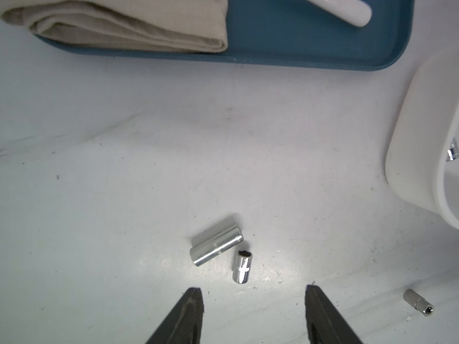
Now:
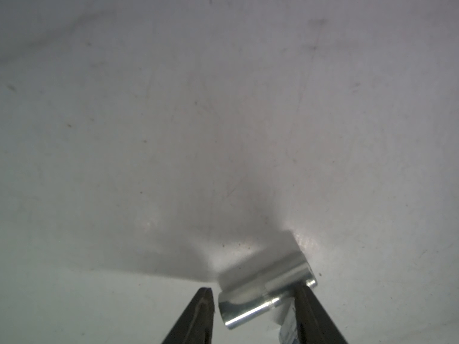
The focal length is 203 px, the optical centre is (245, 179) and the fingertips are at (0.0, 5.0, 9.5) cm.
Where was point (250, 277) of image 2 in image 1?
[208, 238]
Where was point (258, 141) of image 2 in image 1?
[208, 160]
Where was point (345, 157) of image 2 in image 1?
[253, 165]
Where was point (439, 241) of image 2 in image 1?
[322, 211]
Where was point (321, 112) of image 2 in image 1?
[237, 145]
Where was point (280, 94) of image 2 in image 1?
[216, 139]
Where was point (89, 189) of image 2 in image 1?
[128, 187]
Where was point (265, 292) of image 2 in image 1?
[215, 244]
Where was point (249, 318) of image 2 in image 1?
[208, 259]
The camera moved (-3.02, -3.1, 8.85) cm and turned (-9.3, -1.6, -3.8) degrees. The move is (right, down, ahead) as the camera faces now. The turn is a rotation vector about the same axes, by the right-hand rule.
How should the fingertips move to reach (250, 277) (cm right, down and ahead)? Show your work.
Match in image 1: (208, 238)
Lens distortion: small
With the camera's turn undone = (208, 238) rotated by (9.3, 1.6, 3.8) degrees = (212, 201)
Parallax in y = 201 - 277 = -76 px
Pixels from centre = 201 - 179 = 22 px
Depth = (focal length · move down - pixels from centre · move ahead) / parallax = (203 · (-3.1) - 22 · 8.85) / (-76) = (-629.3 - 194.7) / (-76) = -824 / (-76) = 10.8 cm
Right of the camera ≈ 0.3 cm
Down from the camera ≈ 4.9 cm
Offset = (right, down, depth) - fingertips = (0.3, 4.9, 10.8) - (0.0, 5.0, 9.5) = (0.3, -0.1, 1.3) cm
Between the fingers? maybe
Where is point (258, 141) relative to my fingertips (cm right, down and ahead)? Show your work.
Match in image 1: (208, 160)
Lens distortion: small
With the camera's turn undone = (208, 160) rotated by (9.3, 1.6, 3.8) degrees = (215, 124)
Parallax in x = 215 - 258 = -43 px
Pixels from centre = 215 - 245 = -30 px
Depth = (focal length · move right - pixels from centre · move ahead) / parallax = (203 · (-3.02) - (-30) · 8.85) / (-43) = (-613.06 - (-265.5)) / (-43) = -347.56 / (-43) = 8.1 cm
Right of the camera = (x - centre x) · depth / focal length = (258 - 245) · 8.1 / 203 = 0.5 cm
Down from the camera = (y - centre y) · depth / focal length = (141 - 179) · 8.1 / 203 = -1.5 cm
Offset = (right, down, depth) - fingertips = (0.5, -1.5, 8.1) - (0.0, 5.0, 9.5) = (0.5, -6.5, -1.4) cm
Between the fingers? no
